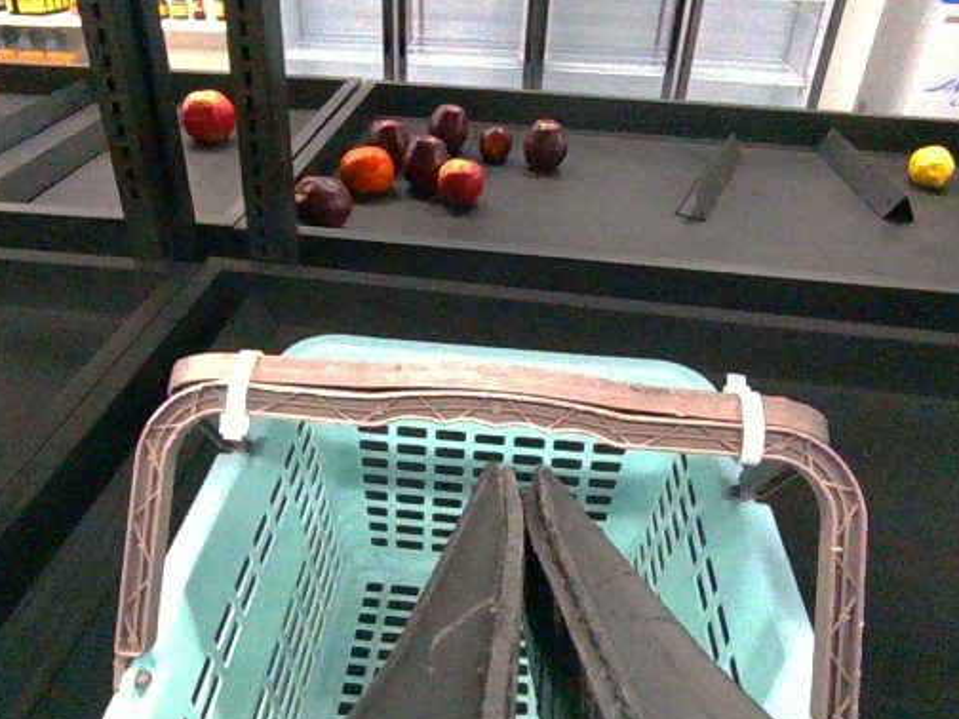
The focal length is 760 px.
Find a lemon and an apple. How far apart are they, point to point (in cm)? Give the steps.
Lemon: pixel (931, 166), depth: about 130.8 cm
Apple: pixel (461, 175), depth: about 120.9 cm
Gap across the image: about 82.0 cm
Depth gap = 130.8 - 120.9 = 9.9 cm
Distance = sqrt(gap across the image^2 + depth gap^2) = sqrt(82.0^2 + 9.9^2) = 82.6 cm
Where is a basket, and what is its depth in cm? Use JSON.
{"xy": [314, 535], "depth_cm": 51.1}
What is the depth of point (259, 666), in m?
0.411
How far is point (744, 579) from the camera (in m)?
0.361
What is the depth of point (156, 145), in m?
0.855
